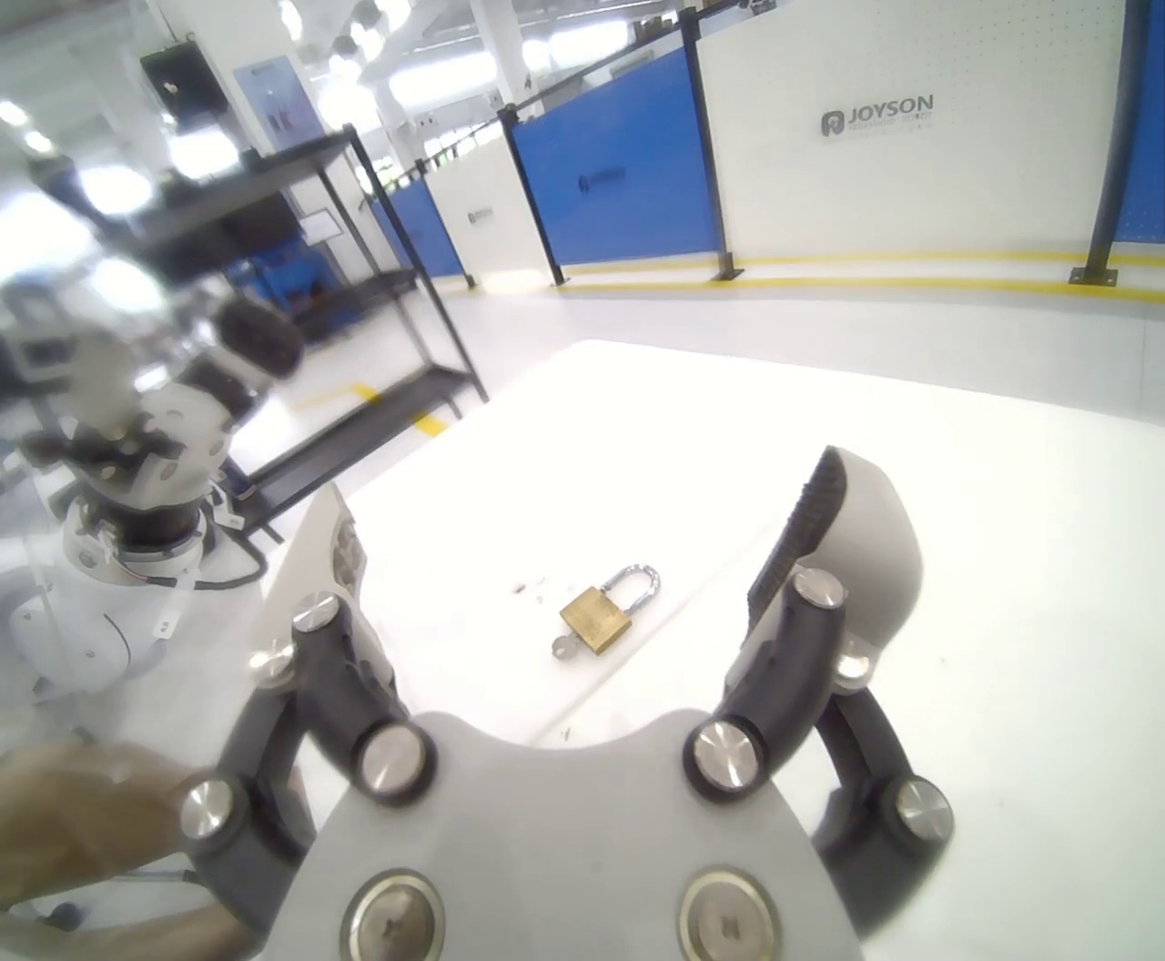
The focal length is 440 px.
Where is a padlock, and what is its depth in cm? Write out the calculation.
Pixel: (592, 619)
Edges: (555, 656), (651, 567)
Size in pixels = √((651 − 555)² + (656 − 567)²) = 131 px
Real size ≈ 9.7 cm
Distance = focal length × real size ÷ size in pixels = 440 × 9.7 ÷ 131 = 32.6 cm
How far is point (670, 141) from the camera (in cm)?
219.4
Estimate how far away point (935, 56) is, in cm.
130.1
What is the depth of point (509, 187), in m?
3.144
